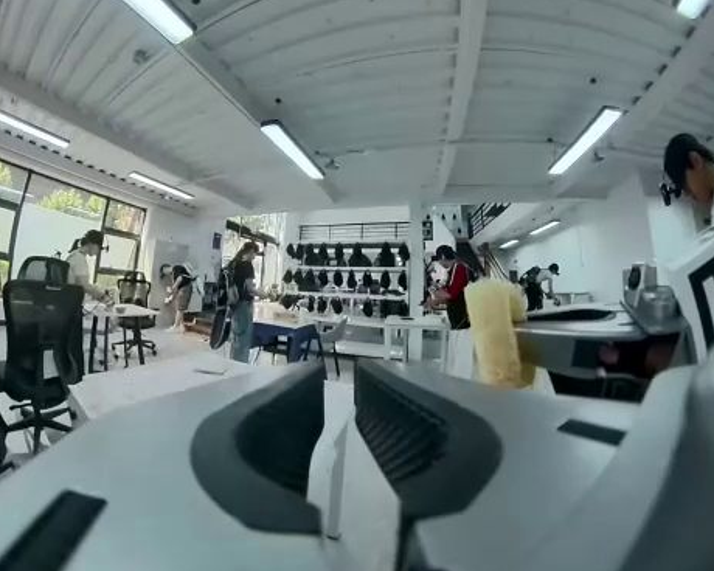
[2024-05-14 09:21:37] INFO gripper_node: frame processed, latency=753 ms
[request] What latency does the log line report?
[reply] 753 ms
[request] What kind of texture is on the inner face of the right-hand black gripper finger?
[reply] It has a ridged texture of parallel grooves.
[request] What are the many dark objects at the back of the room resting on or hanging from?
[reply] They are on the white shelves of a rack.
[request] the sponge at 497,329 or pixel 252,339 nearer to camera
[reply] The sponge at 497,329
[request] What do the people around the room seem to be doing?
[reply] Working at tables
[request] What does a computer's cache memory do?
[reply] It keeps frequently used data close to the processor so it can be accessed faster.
